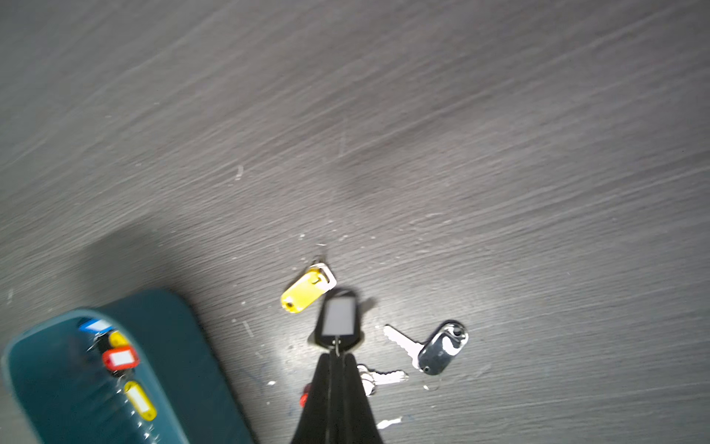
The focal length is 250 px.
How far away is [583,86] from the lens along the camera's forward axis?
156 mm

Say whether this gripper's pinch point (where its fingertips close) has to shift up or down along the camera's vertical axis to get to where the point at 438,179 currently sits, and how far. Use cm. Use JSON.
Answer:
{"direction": "up", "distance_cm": 8.0}

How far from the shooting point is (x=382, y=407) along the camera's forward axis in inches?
8.97

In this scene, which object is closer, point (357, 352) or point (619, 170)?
point (619, 170)

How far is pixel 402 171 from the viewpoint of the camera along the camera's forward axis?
0.612 feet

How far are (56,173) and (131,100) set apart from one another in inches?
5.04

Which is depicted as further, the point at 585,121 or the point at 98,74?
the point at 98,74

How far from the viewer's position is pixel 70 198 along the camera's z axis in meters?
0.261

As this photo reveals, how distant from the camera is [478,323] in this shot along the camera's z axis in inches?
7.72

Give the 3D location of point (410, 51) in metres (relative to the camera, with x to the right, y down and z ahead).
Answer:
(0.045, -0.110, 0.171)

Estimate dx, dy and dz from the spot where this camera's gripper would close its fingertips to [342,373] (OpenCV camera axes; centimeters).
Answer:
(-0.2, -0.2, -0.9)

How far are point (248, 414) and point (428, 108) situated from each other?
323 millimetres

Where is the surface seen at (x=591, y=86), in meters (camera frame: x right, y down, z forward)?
(0.154, -0.080, 0.155)

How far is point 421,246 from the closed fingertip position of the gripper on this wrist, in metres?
0.119

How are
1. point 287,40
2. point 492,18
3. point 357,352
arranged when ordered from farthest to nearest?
point 357,352 → point 287,40 → point 492,18

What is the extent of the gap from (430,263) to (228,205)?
179mm

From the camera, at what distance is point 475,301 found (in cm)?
19.3

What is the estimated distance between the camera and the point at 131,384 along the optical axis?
27.0 centimetres

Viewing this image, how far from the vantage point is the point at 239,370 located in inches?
10.04

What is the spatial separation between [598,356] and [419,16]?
10.25 inches

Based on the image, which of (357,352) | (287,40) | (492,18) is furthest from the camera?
(357,352)

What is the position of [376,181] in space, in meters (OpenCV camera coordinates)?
(0.023, -0.030, 0.192)

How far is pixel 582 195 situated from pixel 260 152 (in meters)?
0.237

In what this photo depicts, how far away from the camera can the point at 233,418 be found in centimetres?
24.5

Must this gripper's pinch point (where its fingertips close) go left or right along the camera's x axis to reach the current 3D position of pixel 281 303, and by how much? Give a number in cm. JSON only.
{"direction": "left", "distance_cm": 6.0}

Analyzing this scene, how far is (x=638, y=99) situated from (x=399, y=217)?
15.8 centimetres

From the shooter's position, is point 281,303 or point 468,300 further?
point 281,303
